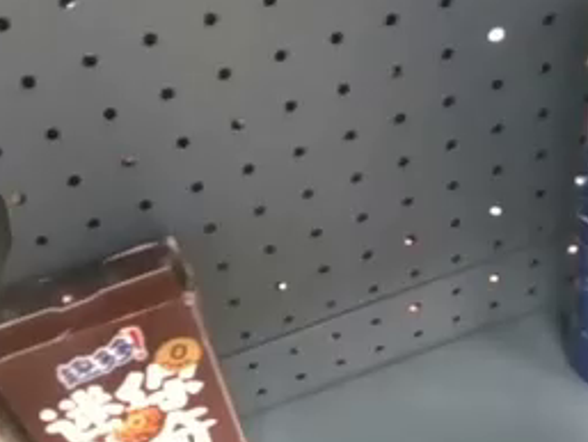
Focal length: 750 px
Operator: Which one's nearer, the brown biscuit box seen at column 120, row 413 or the point at column 493, row 406?
Robot: The brown biscuit box seen at column 120, row 413
Operator: How far away does the point at column 488, row 65 sit from the point where this was shot? Roughly is fine.
Robot: Around 36 cm
Operator: What distance separates the pegboard seen at column 264, row 58 from the camera? Roughly is fine.
Robot: Around 32 cm
Operator: What's the z-distance of the point at column 120, row 211 from the camera? Roughly is fine.
Robot: Around 34 cm
Operator: Estimate how far the pegboard seen at column 264, row 58 lies from the brown biscuit box seen at column 120, row 413 in the physical scene. Roughly is fine.
Robot: Around 17 cm
Operator: If I drew a straight line from the point at column 488, row 65 to the point at column 120, row 211, how long would it be? Roughly is fine.
Robot: Around 18 cm
Operator: In the actual world, the point at column 426, row 40 is how far from the point at column 339, row 145? Roughly is fine.
Robot: Around 6 cm
